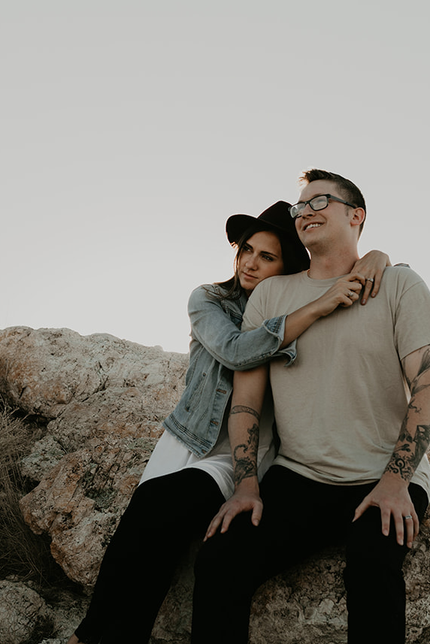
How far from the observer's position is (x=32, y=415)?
6.18 metres

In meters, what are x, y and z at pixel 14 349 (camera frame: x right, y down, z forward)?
(-1.73, 0.24, 6.54)

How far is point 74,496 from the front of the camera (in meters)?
4.39

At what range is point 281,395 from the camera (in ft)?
12.2

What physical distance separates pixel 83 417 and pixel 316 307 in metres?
2.52

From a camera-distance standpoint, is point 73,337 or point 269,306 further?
point 73,337

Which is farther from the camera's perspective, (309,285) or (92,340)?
(92,340)

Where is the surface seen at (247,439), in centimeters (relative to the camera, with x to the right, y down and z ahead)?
(16, 57, 364)

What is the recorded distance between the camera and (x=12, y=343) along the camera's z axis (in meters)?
6.62

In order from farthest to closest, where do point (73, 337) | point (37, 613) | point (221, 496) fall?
point (73, 337) > point (37, 613) > point (221, 496)

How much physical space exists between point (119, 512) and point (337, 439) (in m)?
1.47

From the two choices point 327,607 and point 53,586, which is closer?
point 327,607

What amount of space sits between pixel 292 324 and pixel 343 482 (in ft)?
2.61

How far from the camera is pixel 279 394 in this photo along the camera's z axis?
374 cm

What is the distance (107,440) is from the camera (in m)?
4.72

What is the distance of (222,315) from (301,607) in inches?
59.1

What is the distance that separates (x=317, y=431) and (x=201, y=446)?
0.61 meters

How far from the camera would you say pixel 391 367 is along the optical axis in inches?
141

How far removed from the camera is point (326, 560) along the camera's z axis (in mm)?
3630

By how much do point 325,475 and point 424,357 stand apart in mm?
708

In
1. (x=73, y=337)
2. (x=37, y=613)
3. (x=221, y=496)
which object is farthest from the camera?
(x=73, y=337)

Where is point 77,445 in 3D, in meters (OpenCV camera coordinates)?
(-0.96, 0.86, 5.34)

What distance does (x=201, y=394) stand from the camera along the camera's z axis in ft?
12.8
